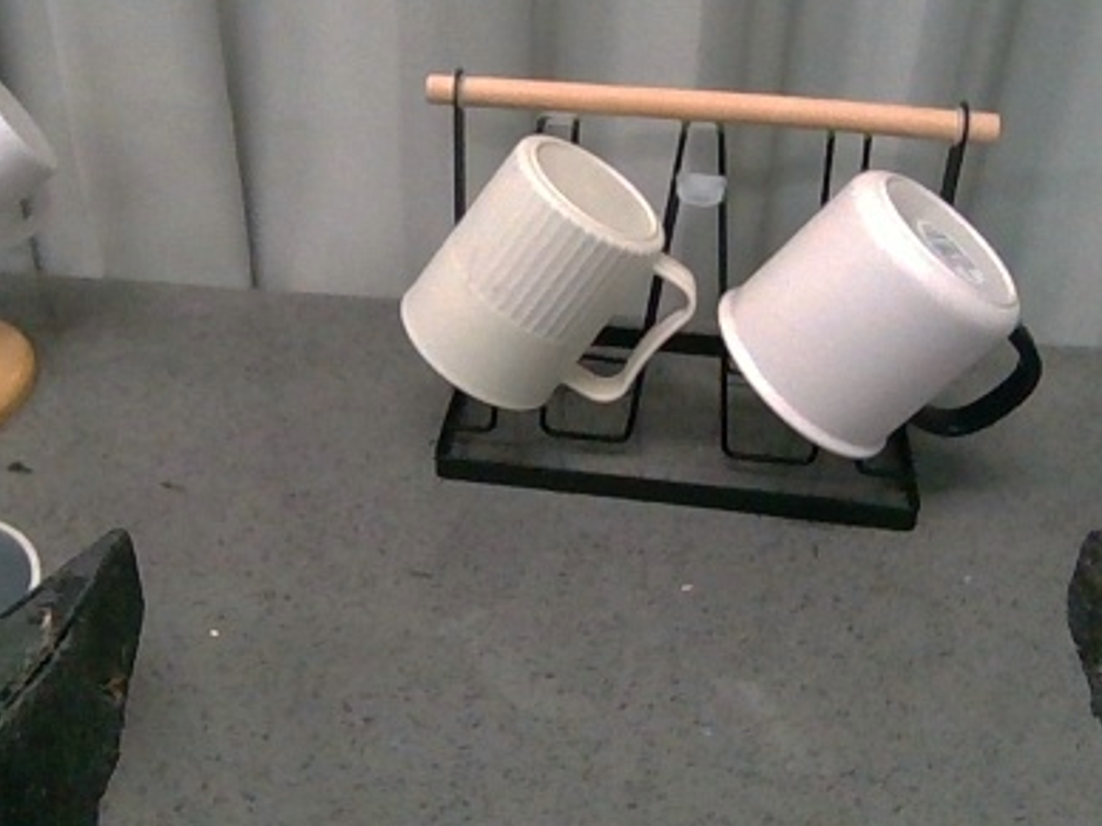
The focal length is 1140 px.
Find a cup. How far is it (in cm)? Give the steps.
Pixel: (555, 248)
Edge pixels: (477, 396), (635, 188)
Size in pixels = sqrt((635 - 477)^2 + (396 - 188)^2) = 261 px
Physical size: about 11.3 cm
Depth = focal length * physical size / size in pixels = 1140 * 11.3 / 261 = 49.4 cm
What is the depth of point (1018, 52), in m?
0.61
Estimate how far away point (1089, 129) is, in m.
0.61
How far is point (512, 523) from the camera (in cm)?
51.6
